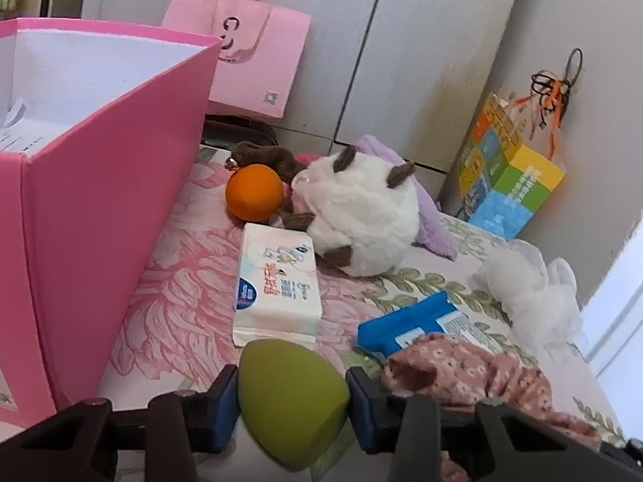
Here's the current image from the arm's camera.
**Which is horizontally closer to the right edge of the image, the white plush toy or the pink shoebox?**
the white plush toy

**After rotating this photo by 360 degrees, is the pink shoebox to the right or left of the white plush toy?**
left

**Which would a lidar pulse from the camera bounce back from later: the white plush toy or the pink shoebox?**
the white plush toy

